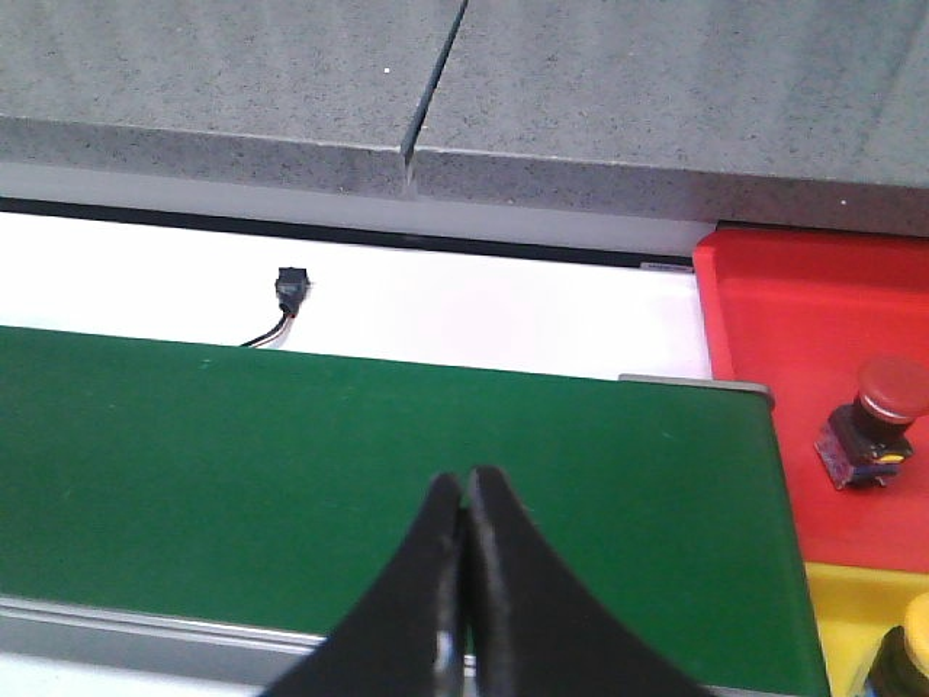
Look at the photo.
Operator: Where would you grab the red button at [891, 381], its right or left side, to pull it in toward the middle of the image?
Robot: left
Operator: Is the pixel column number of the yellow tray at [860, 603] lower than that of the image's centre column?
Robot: no
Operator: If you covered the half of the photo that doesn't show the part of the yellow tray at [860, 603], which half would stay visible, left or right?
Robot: right
